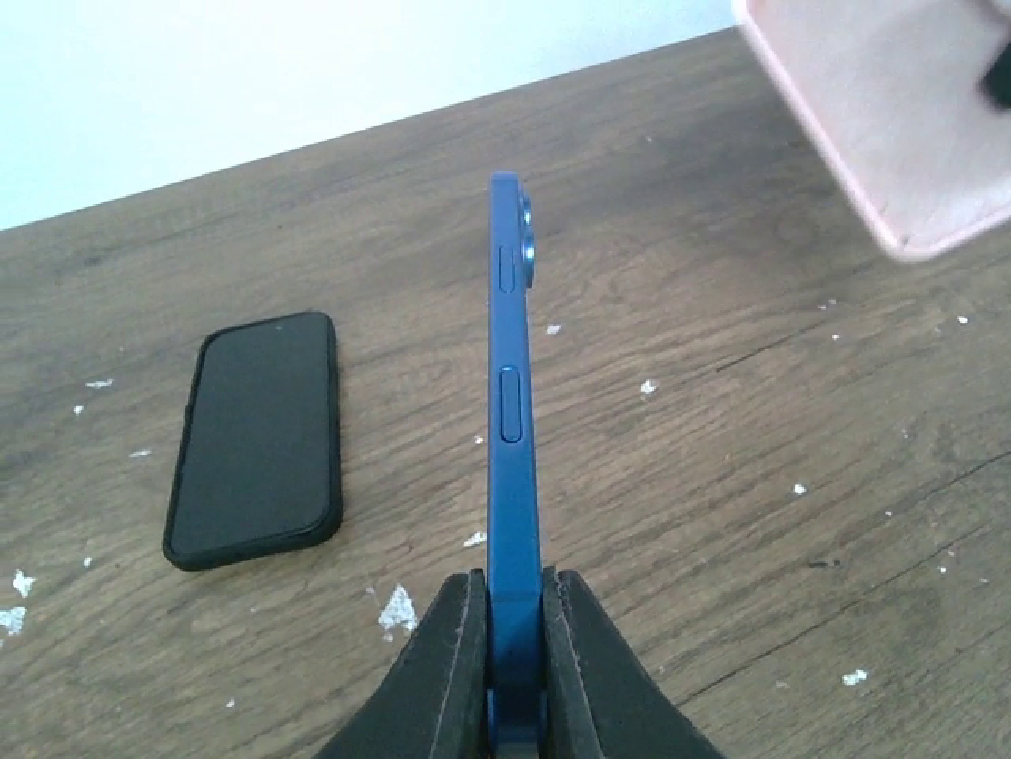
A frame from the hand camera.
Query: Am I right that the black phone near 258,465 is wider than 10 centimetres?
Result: No.
